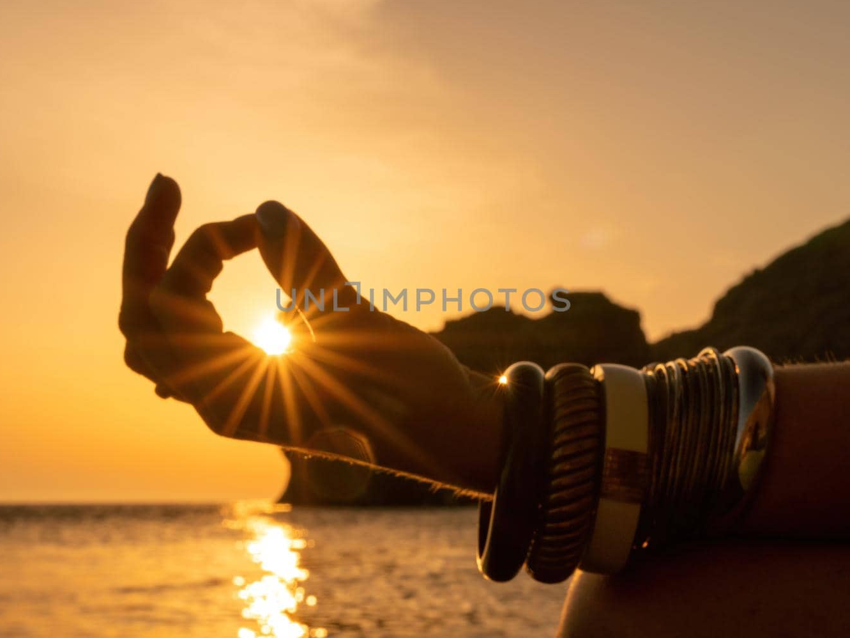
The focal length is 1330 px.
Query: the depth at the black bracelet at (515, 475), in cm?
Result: It's 46.8 centimeters away.
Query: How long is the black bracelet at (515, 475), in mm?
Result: Somewhere around 78 millimeters.
